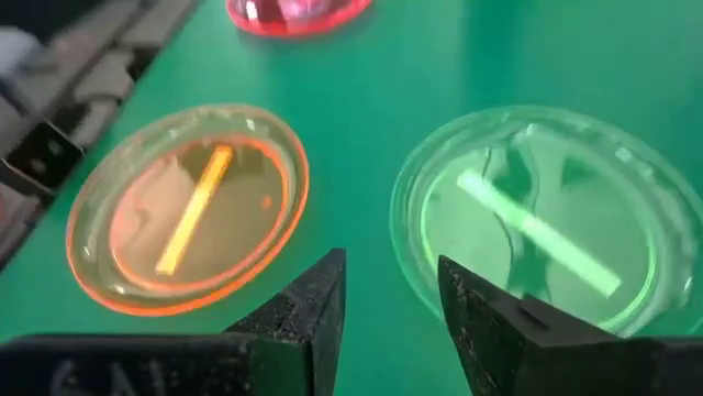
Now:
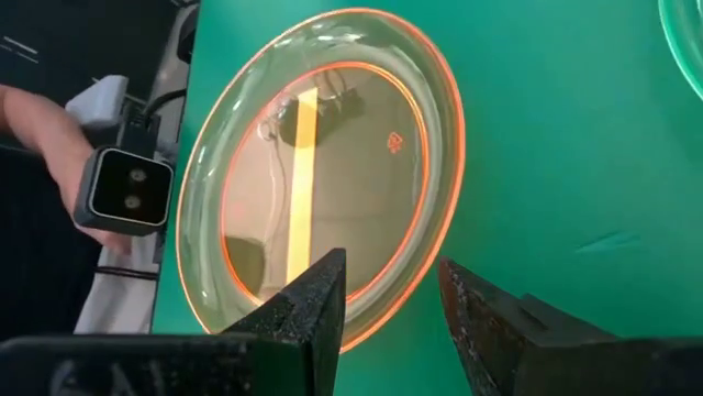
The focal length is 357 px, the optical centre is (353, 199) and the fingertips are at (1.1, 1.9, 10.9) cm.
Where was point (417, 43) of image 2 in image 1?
[297, 149]
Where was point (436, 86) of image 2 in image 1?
[300, 177]
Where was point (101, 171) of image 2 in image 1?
[28, 135]
